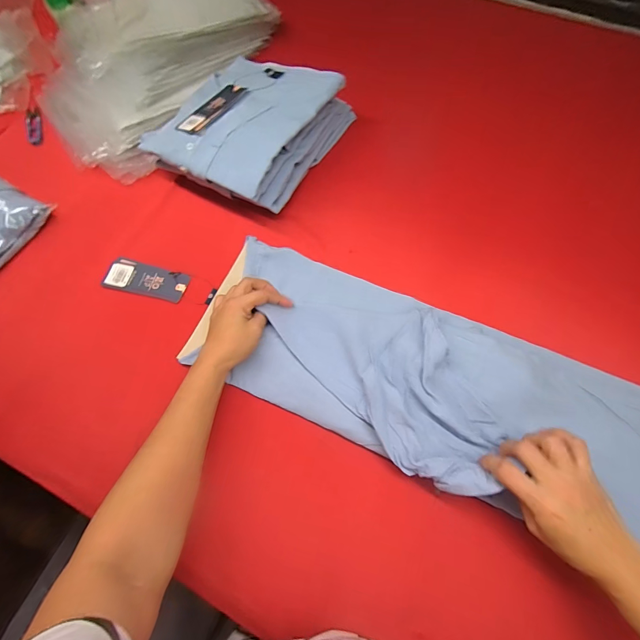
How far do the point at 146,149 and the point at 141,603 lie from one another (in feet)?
1.77

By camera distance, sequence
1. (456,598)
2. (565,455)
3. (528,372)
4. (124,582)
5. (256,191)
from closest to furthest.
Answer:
1. (124,582)
2. (565,455)
3. (456,598)
4. (528,372)
5. (256,191)

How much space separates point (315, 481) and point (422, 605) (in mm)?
164

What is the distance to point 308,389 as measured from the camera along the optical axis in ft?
1.35

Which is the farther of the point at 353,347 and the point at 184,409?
the point at 353,347

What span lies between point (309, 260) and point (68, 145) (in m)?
0.46

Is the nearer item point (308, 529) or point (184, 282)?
point (308, 529)

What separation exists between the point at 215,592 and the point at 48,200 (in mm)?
599

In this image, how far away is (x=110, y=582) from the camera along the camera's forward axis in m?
0.26

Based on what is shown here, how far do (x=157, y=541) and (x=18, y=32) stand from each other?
1040mm

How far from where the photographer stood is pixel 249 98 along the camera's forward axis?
504mm

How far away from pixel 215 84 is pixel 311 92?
0.539ft

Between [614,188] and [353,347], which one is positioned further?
[614,188]

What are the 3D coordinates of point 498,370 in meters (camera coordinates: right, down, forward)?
(0.221, 0.062, 0.412)

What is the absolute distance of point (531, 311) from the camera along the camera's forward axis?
1.787 ft

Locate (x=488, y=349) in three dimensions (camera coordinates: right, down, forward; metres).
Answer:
(0.211, 0.037, 0.416)

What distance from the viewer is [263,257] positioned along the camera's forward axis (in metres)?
0.49

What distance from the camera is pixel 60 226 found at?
51.8cm

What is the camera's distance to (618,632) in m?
0.30

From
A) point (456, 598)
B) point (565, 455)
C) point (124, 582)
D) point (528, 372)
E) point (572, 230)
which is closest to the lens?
point (124, 582)

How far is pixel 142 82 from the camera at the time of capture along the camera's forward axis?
605mm

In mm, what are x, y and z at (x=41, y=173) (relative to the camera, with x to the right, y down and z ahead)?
(-462, -242, 551)

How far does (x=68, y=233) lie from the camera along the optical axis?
1.675 feet
